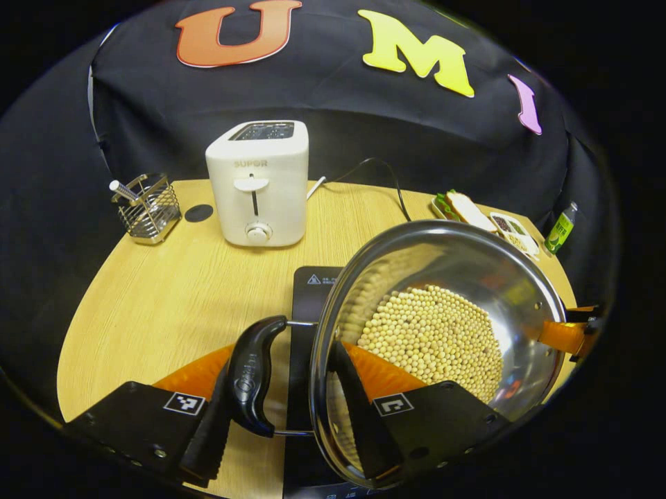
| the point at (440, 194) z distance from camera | 44.9 centimetres |
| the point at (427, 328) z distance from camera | 18.7 centimetres |
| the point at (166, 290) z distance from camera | 20.9 centimetres |
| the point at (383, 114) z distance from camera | 41.6 centimetres |
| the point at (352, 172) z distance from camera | 51.4 centimetres |
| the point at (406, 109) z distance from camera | 41.0 centimetres |
